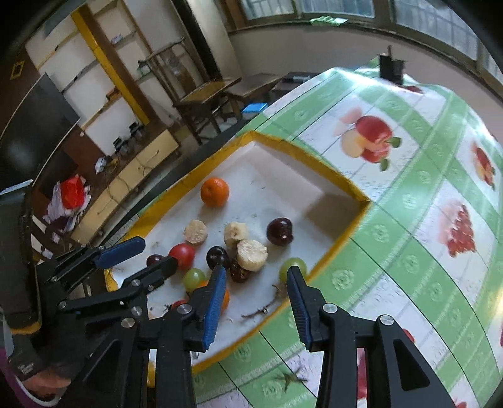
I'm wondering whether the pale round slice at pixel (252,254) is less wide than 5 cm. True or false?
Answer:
True
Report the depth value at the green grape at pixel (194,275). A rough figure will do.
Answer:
Approx. 20 cm
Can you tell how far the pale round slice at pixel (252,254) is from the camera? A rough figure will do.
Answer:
Approx. 18 cm
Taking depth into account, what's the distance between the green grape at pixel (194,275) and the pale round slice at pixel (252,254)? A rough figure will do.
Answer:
Approx. 7 cm
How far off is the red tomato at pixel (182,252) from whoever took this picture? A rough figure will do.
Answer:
Approx. 21 cm
